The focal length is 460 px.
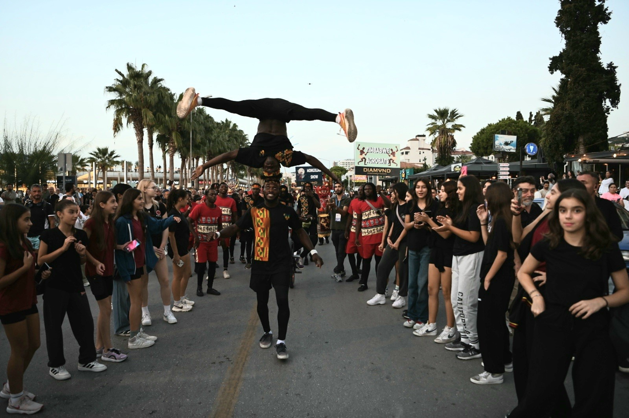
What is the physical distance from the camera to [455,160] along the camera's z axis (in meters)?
73.8

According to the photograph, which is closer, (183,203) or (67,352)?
(67,352)

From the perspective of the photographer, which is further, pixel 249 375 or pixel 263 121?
pixel 263 121

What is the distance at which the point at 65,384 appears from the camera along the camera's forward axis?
438 centimetres

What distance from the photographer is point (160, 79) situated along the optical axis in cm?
3644

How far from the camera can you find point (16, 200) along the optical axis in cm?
1529

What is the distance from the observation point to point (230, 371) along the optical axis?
185 inches

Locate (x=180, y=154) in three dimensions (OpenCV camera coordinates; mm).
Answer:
(-13845, -5615, 47719)

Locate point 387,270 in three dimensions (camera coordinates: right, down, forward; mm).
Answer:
(1171, 987, 7469)

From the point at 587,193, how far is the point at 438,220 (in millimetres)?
2180

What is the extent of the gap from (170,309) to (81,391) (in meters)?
2.44

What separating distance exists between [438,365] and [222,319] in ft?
10.6

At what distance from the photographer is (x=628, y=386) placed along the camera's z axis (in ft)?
13.9

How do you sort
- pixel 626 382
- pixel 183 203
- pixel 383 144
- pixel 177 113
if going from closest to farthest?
pixel 626 382
pixel 177 113
pixel 183 203
pixel 383 144

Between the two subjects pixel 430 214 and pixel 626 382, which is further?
pixel 430 214

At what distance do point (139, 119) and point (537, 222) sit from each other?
36180mm

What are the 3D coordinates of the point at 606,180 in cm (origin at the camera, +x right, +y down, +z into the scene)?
(978, -96, 1551)

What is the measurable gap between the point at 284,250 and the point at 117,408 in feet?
7.68

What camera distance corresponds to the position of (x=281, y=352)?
5000mm

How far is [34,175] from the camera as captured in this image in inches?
980

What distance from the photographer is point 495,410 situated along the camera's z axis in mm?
3809

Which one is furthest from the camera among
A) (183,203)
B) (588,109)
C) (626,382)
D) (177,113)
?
(588,109)

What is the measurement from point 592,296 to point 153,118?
118ft
